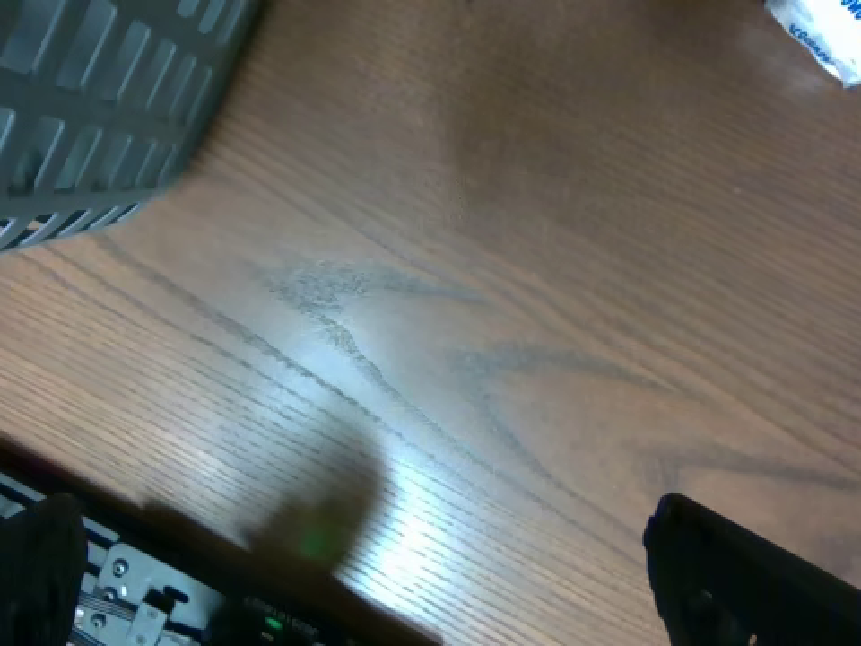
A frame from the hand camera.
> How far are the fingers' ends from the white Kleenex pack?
286 mm
